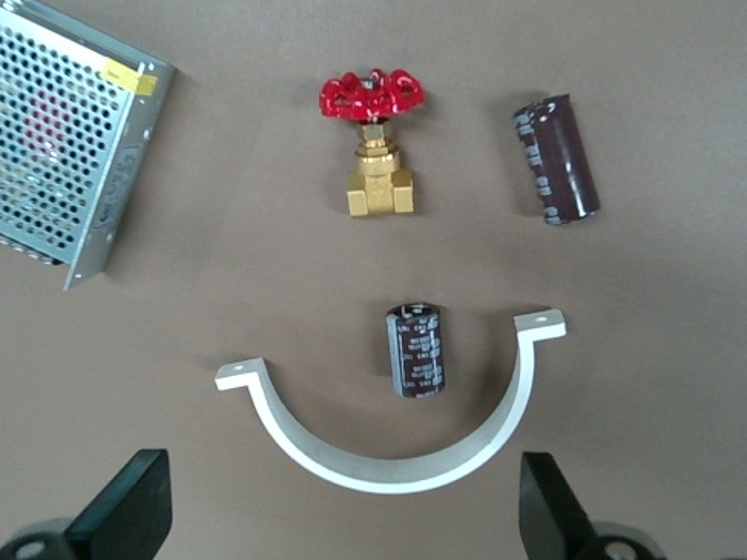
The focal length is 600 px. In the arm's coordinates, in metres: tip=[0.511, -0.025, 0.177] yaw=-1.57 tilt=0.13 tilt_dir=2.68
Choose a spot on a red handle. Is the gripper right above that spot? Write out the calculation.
Red handle: at (375, 98)
Spot straight below the gripper: (383, 300)
Error right in the picture: about 0.000 m
Error up in the picture: about 0.112 m
Picture right, in the arm's axes = (cos(yaw), sin(yaw)) = (cos(-1.57), sin(-1.57)) = (0.001, -1.000)
Picture up, in the arm's axes = (-sin(yaw), cos(yaw)) = (1.000, 0.001)
Move = error right * picture right + error up * picture up = 0.000 * (0.001, -1.000) + 0.112 * (1.000, 0.001) = (0.112, 0.000) m
Target = tip + move = (0.511, -0.025) + (0.112, 0.000) = (0.623, -0.025) m
Distance to move = sqrt(0.112^2 + 0.000^2) = 0.112 m
Lined up (within 0.02 m)? 0.112 >= 0.02, so no
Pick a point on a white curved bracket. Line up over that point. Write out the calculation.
White curved bracket: at (391, 473)
Spot straight below the gripper: (383, 300)
Error right in the picture: about 0.004 m
Error up in the picture: about -0.106 m
Picture right, in the arm's axes = (cos(yaw), sin(yaw)) = (cos(-1.57), sin(-1.57)) = (0.001, -1.000)
Picture up, in the arm's axes = (-sin(yaw), cos(yaw)) = (1.000, 0.001)
Move = error right * picture right + error up * picture up = 0.004 * (0.001, -1.000) + (-0.106) * (1.000, 0.001) = (-0.106, -0.004) m
Target = tip + move = (0.511, -0.025) + (-0.106, -0.004) = (0.405, -0.029) m
Distance to move = sqrt((-0.106)^2 + (-0.004)^2) = 0.106 m
Lined up before moving (within 0.02 m)? 0.106 >= 0.02, so no
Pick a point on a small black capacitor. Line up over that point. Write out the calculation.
Small black capacitor: at (414, 347)
Spot straight below the gripper: (383, 300)
Error right in the picture: about 0.018 m
Error up in the picture: about -0.018 m
Picture right, in the arm's axes = (cos(yaw), sin(yaw)) = (cos(-1.57), sin(-1.57)) = (0.001, -1.000)
Picture up, in the arm's axes = (-sin(yaw), cos(yaw)) = (1.000, 0.001)
Move = error right * picture right + error up * picture up = 0.018 * (0.001, -1.000) + (-0.018) * (1.000, 0.001) = (-0.018, -0.018) m
Target = tip + move = (0.511, -0.025) + (-0.018, -0.018) = (0.493, -0.043) m
Distance to move = sqrt((-0.018)^2 + (-0.018)^2) = 0.025 m
Lined up before moving (within 0.02 m)? 0.025 >= 0.02, so no
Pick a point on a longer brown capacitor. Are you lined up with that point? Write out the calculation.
Longer brown capacitor: at (559, 161)
Spot straight below the gripper: (383, 300)
Error right in the picture: about 0.090 m
Error up in the picture: about 0.081 m
Picture right, in the arm's axes = (cos(yaw), sin(yaw)) = (cos(-1.57), sin(-1.57)) = (0.001, -1.000)
Picture up, in the arm's axes = (-sin(yaw), cos(yaw)) = (1.000, 0.001)
Move = error right * picture right + error up * picture up = 0.090 * (0.001, -1.000) + 0.081 * (1.000, 0.001) = (0.081, -0.090) m
Target = tip + move = (0.511, -0.025) + (0.081, -0.090) = (0.592, -0.115) m
Distance to move = sqrt(0.081^2 + (-0.090)^2) = 0.121 m
Lined up (within 0.02 m)? 0.121 >= 0.02, so no
